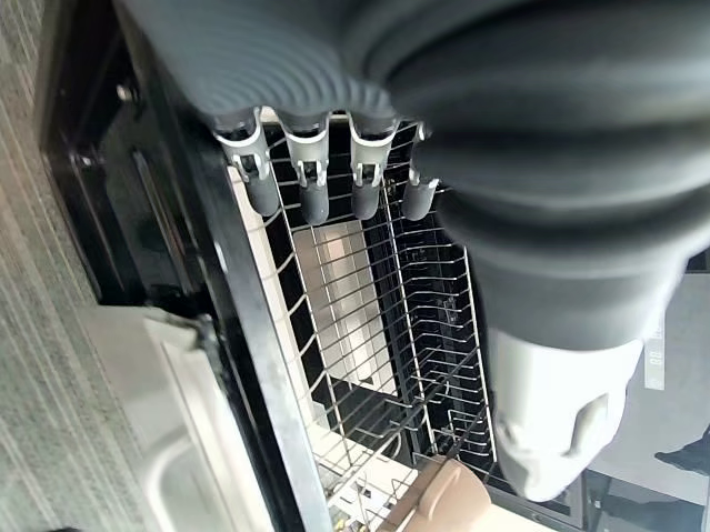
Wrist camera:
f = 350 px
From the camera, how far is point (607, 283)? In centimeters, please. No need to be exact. Approximately 5 centimeters
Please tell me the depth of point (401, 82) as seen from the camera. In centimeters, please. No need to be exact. Approximately 6 centimeters
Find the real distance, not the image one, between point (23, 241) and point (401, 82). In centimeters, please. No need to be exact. Approximately 67 centimeters
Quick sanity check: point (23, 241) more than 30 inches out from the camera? No
